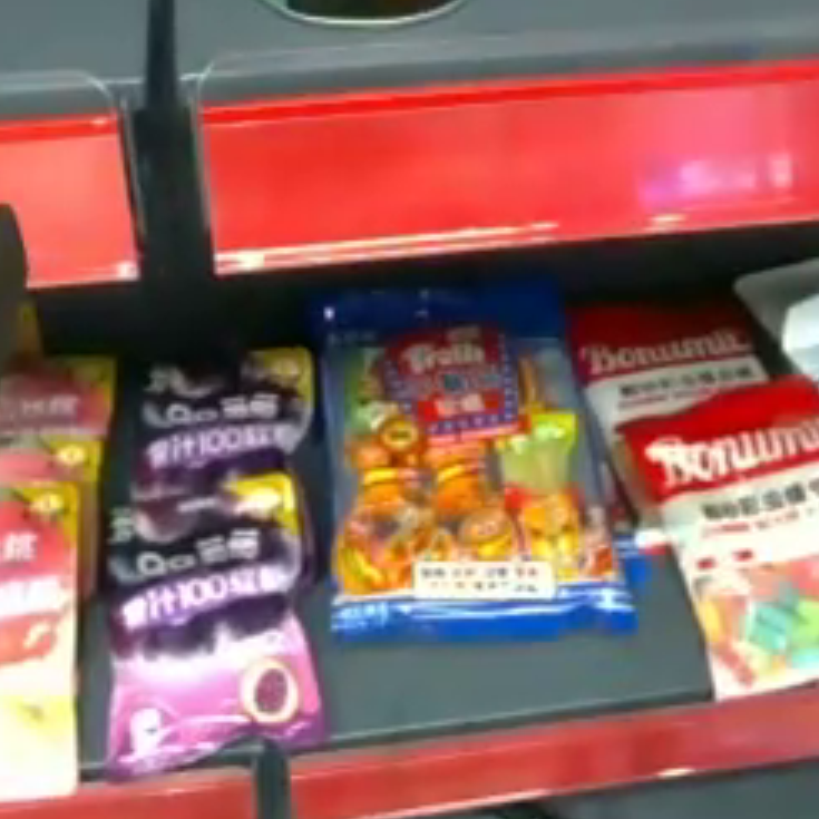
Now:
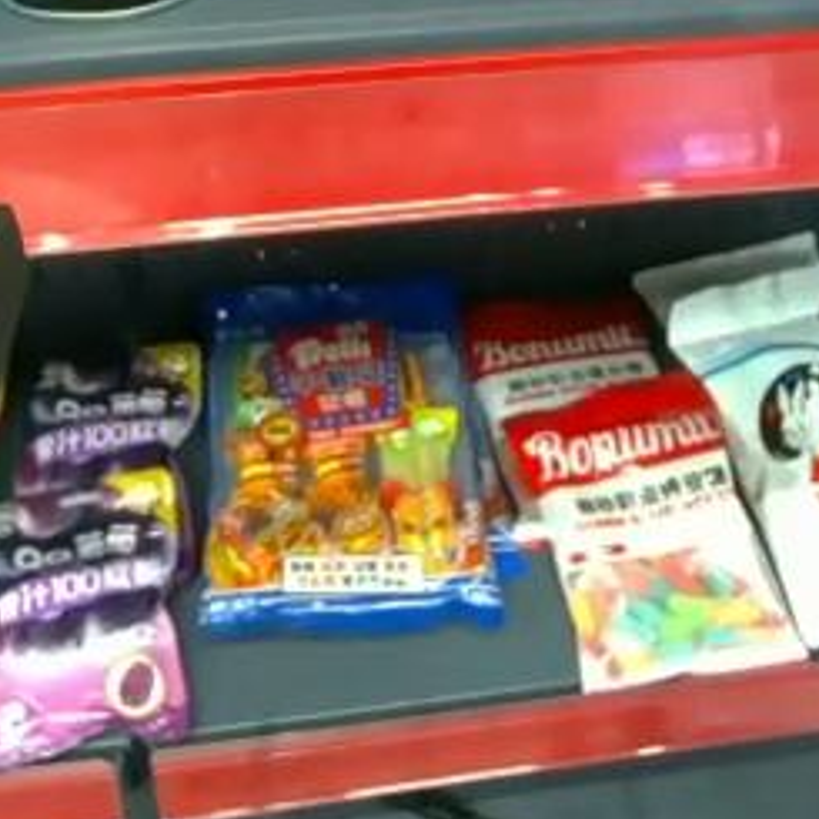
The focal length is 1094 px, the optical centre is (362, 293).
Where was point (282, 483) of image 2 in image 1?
[406, 488]
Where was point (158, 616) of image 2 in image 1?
[288, 622]
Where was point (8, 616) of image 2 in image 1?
[136, 622]
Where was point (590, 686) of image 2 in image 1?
[722, 693]
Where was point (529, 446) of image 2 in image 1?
[652, 451]
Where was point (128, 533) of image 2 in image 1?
[250, 538]
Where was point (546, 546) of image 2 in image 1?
[669, 552]
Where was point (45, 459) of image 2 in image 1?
[160, 464]
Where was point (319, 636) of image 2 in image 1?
[451, 642]
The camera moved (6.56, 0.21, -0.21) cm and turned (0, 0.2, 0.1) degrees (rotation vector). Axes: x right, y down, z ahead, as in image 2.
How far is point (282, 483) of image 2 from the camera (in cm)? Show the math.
In image 1: (406, 488)
Lens distortion: small
With the camera's turn undone = (406, 488) rotated by (0, -0.2, -0.1) degrees = (403, 488)
Disparity in x = 403 - 282 = 121 px
Pixels from centre = 403 - 362 = 41 px
Depth = (focal length * move right - pixels from centre * move ahead) / disparity = (1094 * 6.56 - 41 * (-0.21)) / 121 = (7176.64 - (-8.61)) / 121 = 7185.25 / 121 = 59.4 cm
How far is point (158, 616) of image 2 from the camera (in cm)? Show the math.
In image 1: (288, 622)
Lens distortion: small
With the camera's turn undone = (288, 622) rotated by (0, -0.2, -0.1) degrees = (285, 622)
Disparity in x = 285 - 158 = 127 px
Pixels from centre = 285 - 362 = -77 px
Depth = (focal length * move right - pixels from centre * move ahead) / disparity = (1094 * 6.56 - (-77) * (-0.21)) / 127 = (7176.64 - 16.17) / 127 = 7160.47 / 127 = 56.4 cm
